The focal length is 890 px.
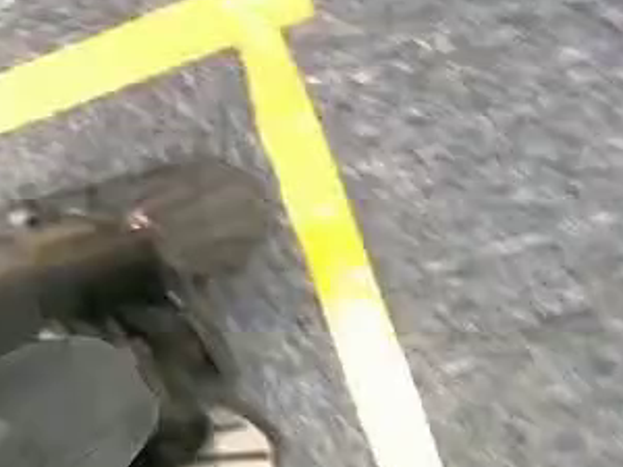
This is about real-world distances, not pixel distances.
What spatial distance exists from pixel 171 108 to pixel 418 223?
0.209 m

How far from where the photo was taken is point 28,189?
70.5 cm

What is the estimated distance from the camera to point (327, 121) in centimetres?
68.6

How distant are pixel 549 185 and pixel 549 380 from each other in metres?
0.141

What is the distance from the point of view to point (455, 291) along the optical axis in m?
0.688

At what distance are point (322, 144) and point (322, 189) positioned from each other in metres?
0.035

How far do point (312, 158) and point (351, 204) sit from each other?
0.046 meters

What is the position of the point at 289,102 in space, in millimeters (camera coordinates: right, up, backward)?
(-19, 102, -687)

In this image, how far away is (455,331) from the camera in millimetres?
690

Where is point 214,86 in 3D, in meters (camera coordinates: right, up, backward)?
(-0.077, 0.116, -0.690)

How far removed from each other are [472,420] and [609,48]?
0.947ft

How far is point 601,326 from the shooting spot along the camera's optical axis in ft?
2.235

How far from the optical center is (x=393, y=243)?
0.688m

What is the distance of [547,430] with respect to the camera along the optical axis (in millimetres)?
690

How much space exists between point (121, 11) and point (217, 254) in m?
0.210

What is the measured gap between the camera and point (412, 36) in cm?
67.8

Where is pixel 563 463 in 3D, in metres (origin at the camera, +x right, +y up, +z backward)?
(0.176, -0.163, -0.691)

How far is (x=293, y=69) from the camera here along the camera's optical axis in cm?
68.5
